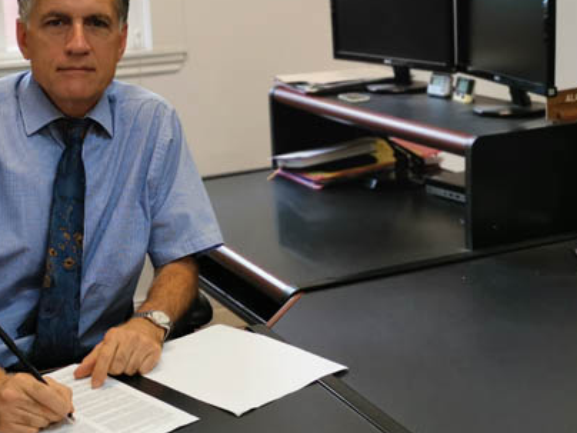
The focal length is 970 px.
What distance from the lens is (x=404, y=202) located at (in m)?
2.41

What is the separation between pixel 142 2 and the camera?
3.10m

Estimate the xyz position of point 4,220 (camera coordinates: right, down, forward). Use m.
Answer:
(-0.47, 0.01, 1.59)

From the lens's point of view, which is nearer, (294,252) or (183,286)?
(183,286)

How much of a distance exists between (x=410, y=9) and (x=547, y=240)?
2.40 ft

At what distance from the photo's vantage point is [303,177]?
262 centimetres

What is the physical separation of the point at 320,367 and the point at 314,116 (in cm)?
143

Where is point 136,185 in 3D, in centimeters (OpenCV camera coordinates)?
(-26, -5, 167)

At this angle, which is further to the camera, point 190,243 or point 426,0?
point 426,0

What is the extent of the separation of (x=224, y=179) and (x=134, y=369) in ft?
4.43

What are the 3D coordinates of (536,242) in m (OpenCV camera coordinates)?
(0.52, 0.05, 2.03)

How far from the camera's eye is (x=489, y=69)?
222 cm

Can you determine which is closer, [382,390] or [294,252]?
[382,390]

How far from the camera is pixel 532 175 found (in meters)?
2.02

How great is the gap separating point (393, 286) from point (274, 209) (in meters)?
0.64

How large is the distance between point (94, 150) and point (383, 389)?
65cm

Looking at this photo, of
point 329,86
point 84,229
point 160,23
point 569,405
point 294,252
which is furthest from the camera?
point 160,23

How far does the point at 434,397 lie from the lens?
1.35m

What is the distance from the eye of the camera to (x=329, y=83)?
8.60ft

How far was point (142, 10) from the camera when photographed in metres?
3.10

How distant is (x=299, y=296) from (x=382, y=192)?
0.80 meters

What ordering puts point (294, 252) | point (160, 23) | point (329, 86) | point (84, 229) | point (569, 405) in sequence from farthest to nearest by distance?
point (160, 23), point (329, 86), point (294, 252), point (84, 229), point (569, 405)

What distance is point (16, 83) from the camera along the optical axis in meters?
1.66
